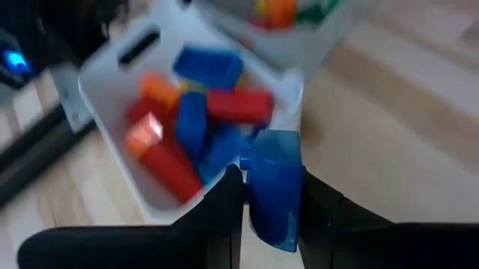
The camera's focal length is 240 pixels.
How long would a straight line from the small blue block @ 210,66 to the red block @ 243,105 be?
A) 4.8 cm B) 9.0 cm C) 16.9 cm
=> A
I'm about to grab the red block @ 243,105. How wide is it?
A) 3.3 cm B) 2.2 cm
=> A
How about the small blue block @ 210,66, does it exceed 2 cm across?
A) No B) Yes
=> B
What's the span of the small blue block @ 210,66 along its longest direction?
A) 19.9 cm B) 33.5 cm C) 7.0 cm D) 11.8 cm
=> C
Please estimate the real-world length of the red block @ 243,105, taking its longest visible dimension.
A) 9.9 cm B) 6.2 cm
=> B
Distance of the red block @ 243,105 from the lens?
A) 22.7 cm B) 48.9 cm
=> A
